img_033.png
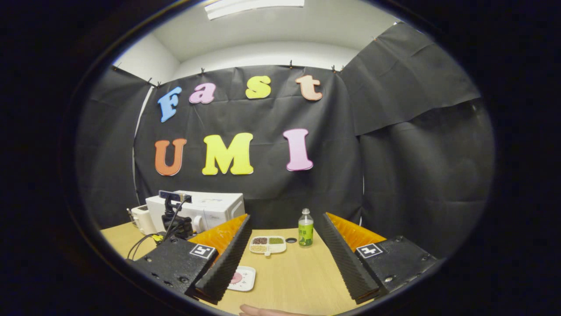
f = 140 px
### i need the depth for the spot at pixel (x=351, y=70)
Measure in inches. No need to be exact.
31

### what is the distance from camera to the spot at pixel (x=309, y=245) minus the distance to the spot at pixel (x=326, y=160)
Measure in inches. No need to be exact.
-15

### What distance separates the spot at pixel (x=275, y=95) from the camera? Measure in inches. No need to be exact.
35

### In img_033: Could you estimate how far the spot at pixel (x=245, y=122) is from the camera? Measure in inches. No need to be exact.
33

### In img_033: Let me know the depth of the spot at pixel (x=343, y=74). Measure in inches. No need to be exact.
35

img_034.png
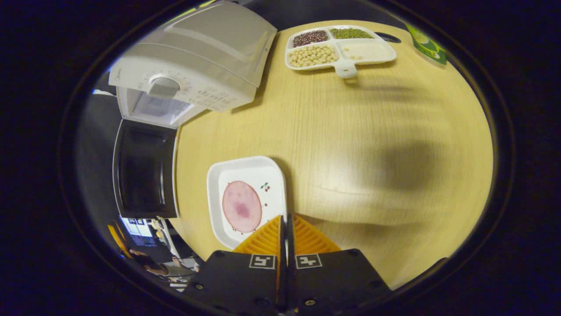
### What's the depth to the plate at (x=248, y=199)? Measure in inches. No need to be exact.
7

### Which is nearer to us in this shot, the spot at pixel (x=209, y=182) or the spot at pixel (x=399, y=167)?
spot at pixel (x=399, y=167)

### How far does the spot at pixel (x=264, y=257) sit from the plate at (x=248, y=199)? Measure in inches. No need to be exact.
5

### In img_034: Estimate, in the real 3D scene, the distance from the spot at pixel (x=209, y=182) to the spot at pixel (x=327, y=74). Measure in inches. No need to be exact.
10

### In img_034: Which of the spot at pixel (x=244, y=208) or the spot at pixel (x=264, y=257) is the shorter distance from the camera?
spot at pixel (x=264, y=257)

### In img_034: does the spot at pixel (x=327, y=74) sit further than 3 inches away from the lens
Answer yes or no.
yes

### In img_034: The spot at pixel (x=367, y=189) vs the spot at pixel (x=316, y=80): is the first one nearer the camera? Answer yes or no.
yes

